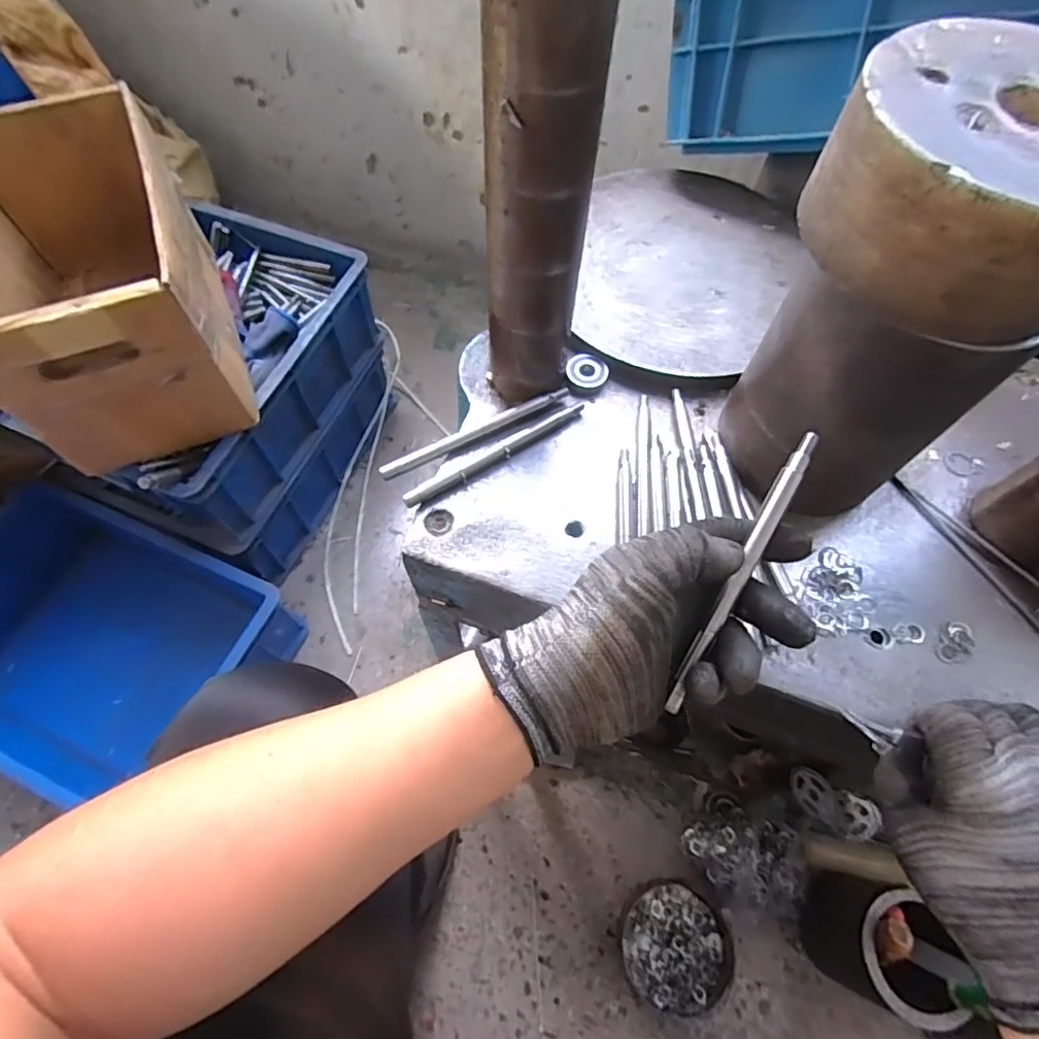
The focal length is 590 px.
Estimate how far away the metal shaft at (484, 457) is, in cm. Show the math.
Endpoints: (403, 503), (584, 405)
True size ≈ 16.3 cm
Size in the image = √((584 - 403)² + (503 - 405)²) = 206 px
Depth = focal length × true size / size in the image = 590 × 16.3 / 206 = 46.7 cm
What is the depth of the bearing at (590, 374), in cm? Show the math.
Endpoints: (565, 374), (609, 374)
True size ≈ 3.7 cm
Size in the image = 609 - 565 = 44 px
Depth = focal length × true size / size in the image = 590 × 3.7 / 44 = 49.6 cm
